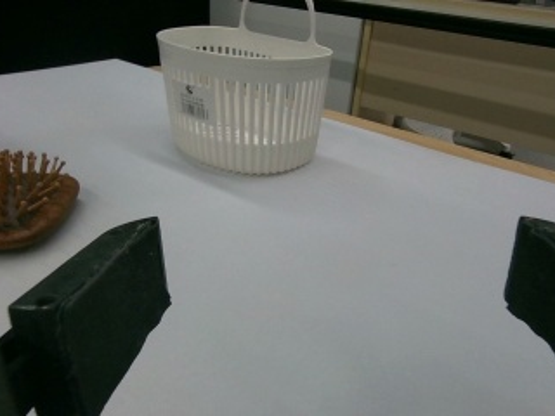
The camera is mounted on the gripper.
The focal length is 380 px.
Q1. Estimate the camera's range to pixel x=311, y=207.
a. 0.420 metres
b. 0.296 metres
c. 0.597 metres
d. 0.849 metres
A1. b

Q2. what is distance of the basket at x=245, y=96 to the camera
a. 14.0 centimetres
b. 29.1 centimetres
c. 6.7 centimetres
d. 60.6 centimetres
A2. b

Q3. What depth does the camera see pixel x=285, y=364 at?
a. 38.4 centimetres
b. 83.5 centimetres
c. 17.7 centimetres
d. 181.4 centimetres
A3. c

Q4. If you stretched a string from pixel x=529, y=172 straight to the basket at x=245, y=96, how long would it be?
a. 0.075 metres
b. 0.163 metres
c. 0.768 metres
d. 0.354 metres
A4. d

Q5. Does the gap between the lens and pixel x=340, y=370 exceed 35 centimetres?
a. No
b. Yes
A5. a

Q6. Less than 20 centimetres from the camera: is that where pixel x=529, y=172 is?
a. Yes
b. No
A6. b

